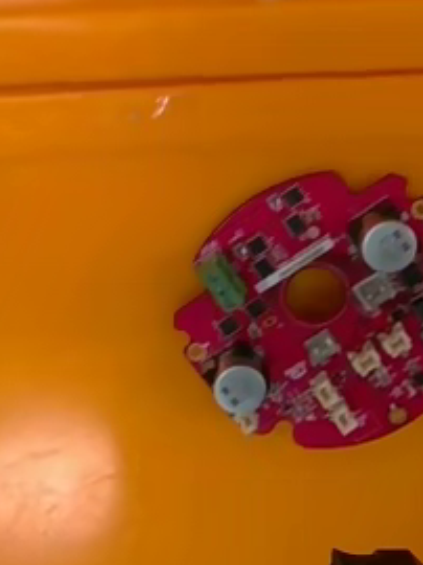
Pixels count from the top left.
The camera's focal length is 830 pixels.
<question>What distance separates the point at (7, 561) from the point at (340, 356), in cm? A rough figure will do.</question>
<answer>15</answer>
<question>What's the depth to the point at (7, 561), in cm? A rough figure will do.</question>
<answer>31</answer>
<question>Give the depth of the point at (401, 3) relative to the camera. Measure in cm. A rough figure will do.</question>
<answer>17</answer>
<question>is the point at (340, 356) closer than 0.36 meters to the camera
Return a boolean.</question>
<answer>True</answer>
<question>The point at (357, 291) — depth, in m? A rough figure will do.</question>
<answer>0.26</answer>
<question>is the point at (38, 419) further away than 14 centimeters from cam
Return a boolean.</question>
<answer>True</answer>
